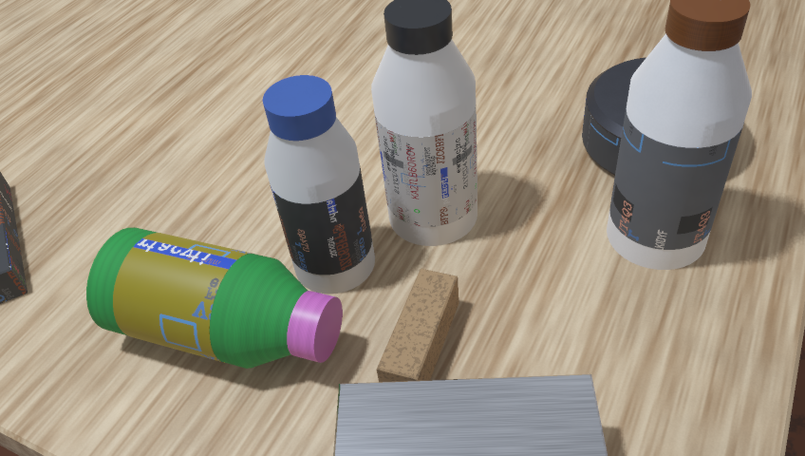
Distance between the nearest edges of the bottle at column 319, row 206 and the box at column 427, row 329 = 3 cm
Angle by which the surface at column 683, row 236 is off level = 90 degrees
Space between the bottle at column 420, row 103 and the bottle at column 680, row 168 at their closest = 7 cm
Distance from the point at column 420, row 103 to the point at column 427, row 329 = 10 cm
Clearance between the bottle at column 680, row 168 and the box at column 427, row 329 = 9 cm
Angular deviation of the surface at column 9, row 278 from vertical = 0 degrees
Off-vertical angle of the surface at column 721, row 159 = 0 degrees
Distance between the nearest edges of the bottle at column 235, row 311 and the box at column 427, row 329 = 3 cm
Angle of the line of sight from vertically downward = 45 degrees
